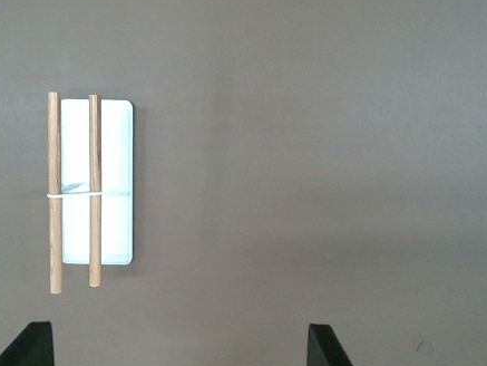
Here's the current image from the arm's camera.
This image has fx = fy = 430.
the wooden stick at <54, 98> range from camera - 19.5 inches
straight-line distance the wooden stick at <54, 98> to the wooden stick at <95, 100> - 1.9 inches
